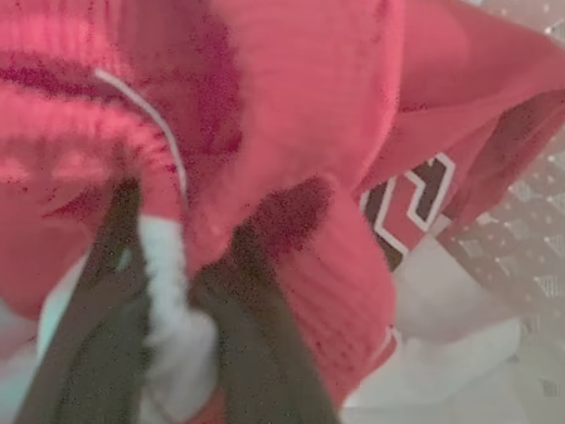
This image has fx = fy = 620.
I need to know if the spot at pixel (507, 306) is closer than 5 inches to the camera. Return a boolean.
False
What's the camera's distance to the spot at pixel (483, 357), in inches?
Maybe 7.5 inches.
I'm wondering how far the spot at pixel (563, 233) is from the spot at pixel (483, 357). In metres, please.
roughly 0.041 metres
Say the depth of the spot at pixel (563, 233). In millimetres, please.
I'd estimate 185 millimetres.
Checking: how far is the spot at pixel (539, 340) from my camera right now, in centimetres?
It's about 18.8 centimetres away.
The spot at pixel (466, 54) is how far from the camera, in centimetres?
Around 17.3 centimetres.
